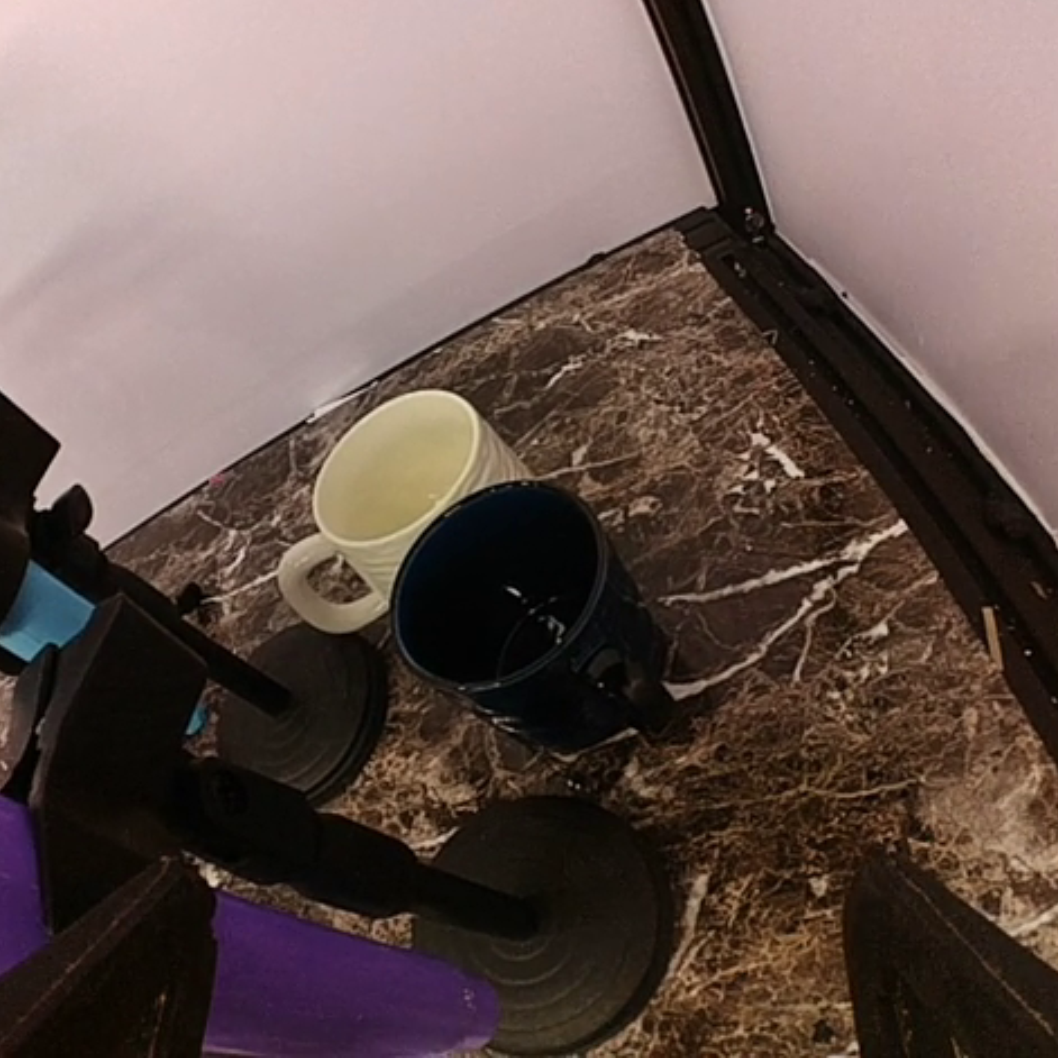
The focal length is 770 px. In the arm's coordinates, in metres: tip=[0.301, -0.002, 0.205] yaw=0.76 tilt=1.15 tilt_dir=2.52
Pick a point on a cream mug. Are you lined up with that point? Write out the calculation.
Cream mug: pixel (425, 450)
Spot straight below the gripper: (751, 979)
Error right in the picture: about -0.114 m
Error up in the picture: about 0.246 m
Picture right, in the arm's axes = (cos(yaw), sin(yaw)) = (cos(0.76), sin(0.76)) = (0.725, 0.689)
Picture up, in the arm's axes = (-sin(yaw), cos(yaw)) = (-0.689, 0.725)
Move = error right * picture right + error up * picture up = -0.114 * (0.725, 0.689) + 0.246 * (-0.689, 0.725) = (-0.252, 0.100) m
Target = tip + move = (0.301, -0.002) + (-0.252, 0.100) = (0.049, 0.098) m
Distance to move = sqrt((-0.252)^2 + 0.100^2) = 0.271 m
Lined up (within 0.02 m)? 0.271 >= 0.02, so no
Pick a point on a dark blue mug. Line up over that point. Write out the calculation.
Dark blue mug: pixel (520, 614)
Spot straight below the gripper: (751, 979)
Error right in the picture: about -0.078 m
Error up in the picture: about 0.163 m
Picture right, in the arm's axes = (cos(yaw), sin(yaw)) = (cos(0.76), sin(0.76)) = (0.725, 0.689)
Picture up, in the arm's axes = (-sin(yaw), cos(yaw)) = (-0.689, 0.725)
Move = error right * picture right + error up * picture up = -0.078 * (0.725, 0.689) + 0.163 * (-0.689, 0.725) = (-0.169, 0.064) m
Target = tip + move = (0.301, -0.002) + (-0.169, 0.064) = (0.132, 0.062) m
Distance to move = sqrt((-0.169)^2 + 0.064^2) = 0.181 m
Already lined up (within 0.02 m)? 0.181 >= 0.02, so no
